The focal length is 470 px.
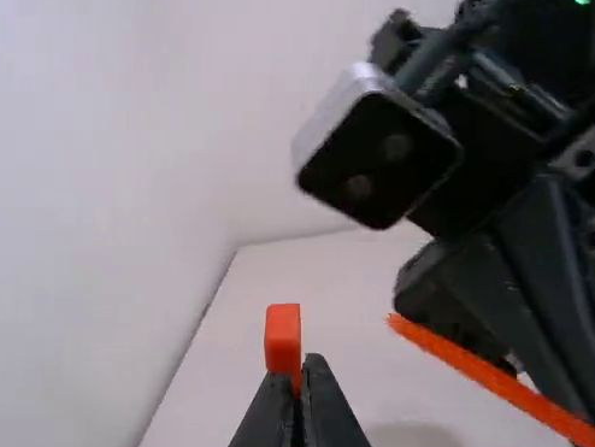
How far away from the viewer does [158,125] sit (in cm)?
83.9

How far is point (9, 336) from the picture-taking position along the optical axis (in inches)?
18.46

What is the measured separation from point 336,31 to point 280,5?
0.389 feet

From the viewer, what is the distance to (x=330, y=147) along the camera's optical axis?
14.6 cm

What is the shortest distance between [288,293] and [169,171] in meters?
0.312

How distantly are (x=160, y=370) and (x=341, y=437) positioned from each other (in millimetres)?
718

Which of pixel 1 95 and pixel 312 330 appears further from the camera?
pixel 312 330

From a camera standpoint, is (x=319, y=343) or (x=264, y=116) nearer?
(x=319, y=343)

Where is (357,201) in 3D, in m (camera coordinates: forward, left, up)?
(0.157, -0.020, 0.007)

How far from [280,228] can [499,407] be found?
63.7cm

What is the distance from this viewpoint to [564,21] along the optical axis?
0.193 m

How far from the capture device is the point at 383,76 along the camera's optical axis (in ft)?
0.485

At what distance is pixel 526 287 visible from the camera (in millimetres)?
127

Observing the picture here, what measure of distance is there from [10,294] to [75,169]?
0.628 feet

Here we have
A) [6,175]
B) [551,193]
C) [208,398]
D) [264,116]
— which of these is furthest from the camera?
[264,116]

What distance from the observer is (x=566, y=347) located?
0.108 metres

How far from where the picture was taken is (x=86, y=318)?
1.910ft

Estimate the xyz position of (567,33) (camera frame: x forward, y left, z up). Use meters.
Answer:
(0.194, -0.113, 0.080)

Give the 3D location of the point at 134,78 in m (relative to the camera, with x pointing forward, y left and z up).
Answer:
(0.784, 0.275, 0.244)

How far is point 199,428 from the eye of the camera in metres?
0.626

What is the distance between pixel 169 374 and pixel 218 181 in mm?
452

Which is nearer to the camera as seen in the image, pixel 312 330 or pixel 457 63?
pixel 457 63

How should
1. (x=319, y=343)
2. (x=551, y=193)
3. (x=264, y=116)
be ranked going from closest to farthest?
(x=551, y=193) → (x=319, y=343) → (x=264, y=116)
